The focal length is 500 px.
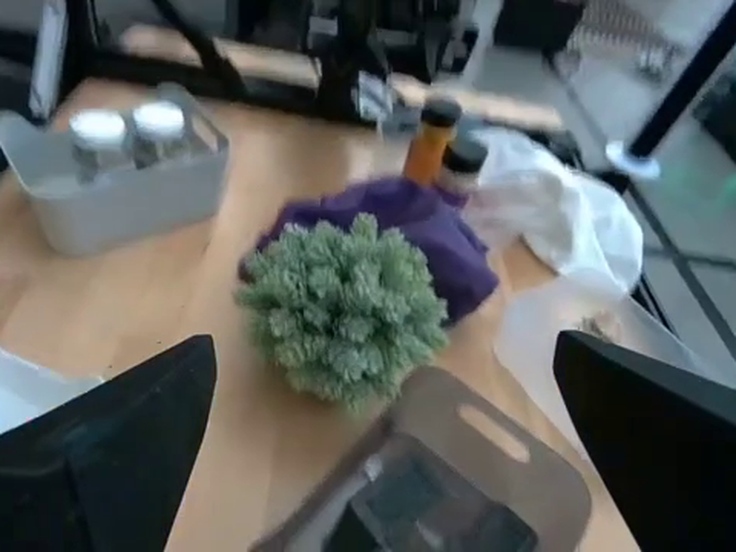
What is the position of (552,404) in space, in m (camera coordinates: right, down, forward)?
(0.168, 0.118, 0.468)

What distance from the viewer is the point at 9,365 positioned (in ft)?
1.048

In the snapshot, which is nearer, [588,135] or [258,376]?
[258,376]

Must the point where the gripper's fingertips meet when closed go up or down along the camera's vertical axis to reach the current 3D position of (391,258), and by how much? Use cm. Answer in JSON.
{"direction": "up", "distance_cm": 3.1}

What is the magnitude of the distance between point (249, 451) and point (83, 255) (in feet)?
0.822

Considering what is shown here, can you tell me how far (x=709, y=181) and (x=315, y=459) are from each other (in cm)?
313.2

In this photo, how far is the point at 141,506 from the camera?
73 millimetres

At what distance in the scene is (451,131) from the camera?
620 millimetres

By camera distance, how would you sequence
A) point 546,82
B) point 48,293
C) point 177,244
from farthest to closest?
point 546,82 → point 177,244 → point 48,293

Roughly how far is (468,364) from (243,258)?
0.809ft

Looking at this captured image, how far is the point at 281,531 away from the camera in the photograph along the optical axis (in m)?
0.336

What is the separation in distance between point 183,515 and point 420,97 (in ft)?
2.484

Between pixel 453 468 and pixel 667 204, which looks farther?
pixel 667 204

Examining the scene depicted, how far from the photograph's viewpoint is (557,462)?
351 millimetres

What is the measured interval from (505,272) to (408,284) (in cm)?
26.8

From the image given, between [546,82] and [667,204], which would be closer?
[667,204]

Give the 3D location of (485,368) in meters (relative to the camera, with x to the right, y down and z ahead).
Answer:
(0.110, 0.088, 0.480)

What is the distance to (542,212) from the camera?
23.28 inches

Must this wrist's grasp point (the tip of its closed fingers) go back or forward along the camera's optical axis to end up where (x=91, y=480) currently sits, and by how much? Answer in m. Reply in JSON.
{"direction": "back", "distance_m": 0.049}

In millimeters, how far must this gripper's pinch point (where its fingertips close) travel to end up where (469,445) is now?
300

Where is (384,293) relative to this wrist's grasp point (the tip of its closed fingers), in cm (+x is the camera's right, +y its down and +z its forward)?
(0.8, -0.7, 22.6)

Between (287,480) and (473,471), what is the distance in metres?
0.142

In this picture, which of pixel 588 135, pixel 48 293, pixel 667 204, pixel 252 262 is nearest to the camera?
pixel 252 262

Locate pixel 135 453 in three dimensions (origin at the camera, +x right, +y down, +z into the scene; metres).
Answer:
(-0.034, 0.026, 0.071)

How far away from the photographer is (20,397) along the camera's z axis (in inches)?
13.39

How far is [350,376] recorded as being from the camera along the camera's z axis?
31.9cm

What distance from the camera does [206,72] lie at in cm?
72.7
